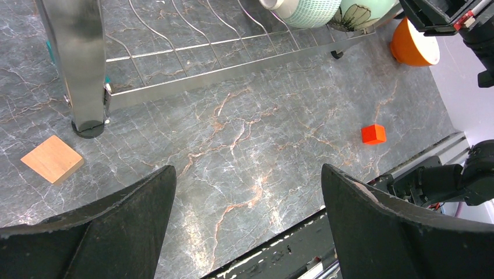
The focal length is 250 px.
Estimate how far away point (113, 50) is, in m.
0.237
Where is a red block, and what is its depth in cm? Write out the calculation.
Location: (373, 132)
Edges: (372, 125), (375, 144)
Apparent size = sqrt((375 - 372)**2 + (144 - 125)**2) = 19 px
Physical size ~ 3.1 cm
Distance from the camera = focal length * physical size / apparent size = 250 * 3.1 / 19 = 40.8 cm
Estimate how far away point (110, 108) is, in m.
0.174
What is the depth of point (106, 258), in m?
0.077
